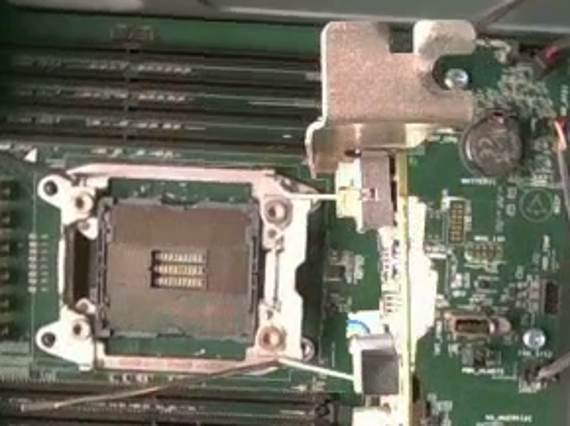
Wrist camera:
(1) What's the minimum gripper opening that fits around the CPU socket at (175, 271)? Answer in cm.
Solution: 8.5 cm.
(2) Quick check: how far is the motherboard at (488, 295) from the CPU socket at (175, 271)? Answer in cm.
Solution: 11.7 cm.
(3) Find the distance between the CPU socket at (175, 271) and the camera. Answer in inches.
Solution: 11.2 in.
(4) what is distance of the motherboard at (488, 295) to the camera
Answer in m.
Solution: 0.291 m.
